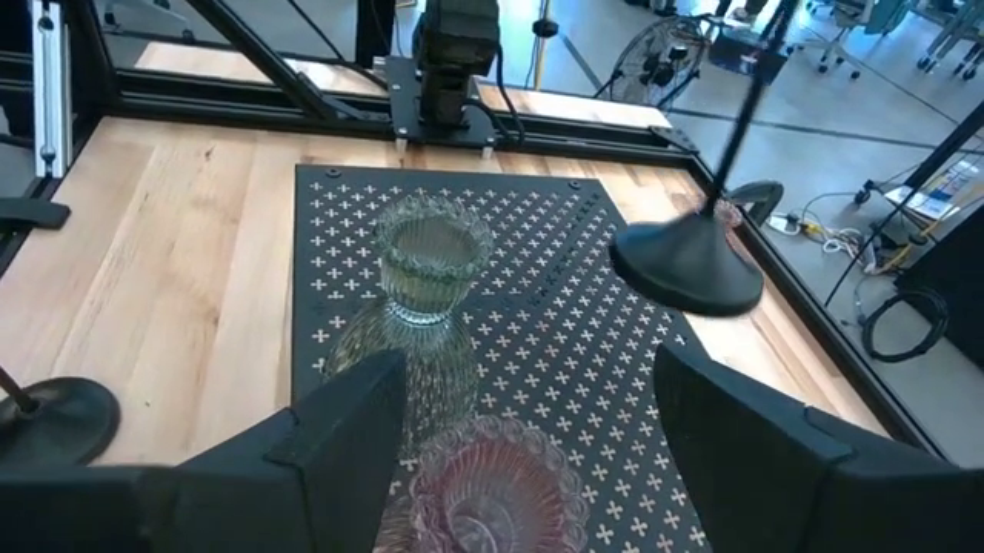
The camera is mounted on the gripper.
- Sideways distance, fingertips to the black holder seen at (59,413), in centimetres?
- Left 26.5 centimetres.
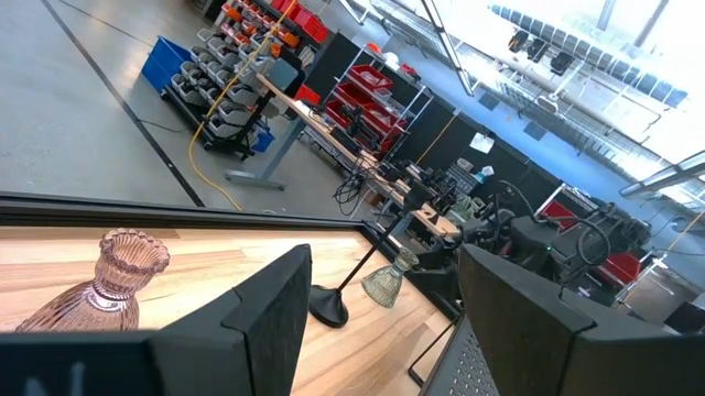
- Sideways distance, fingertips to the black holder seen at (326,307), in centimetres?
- Left 4.8 centimetres.
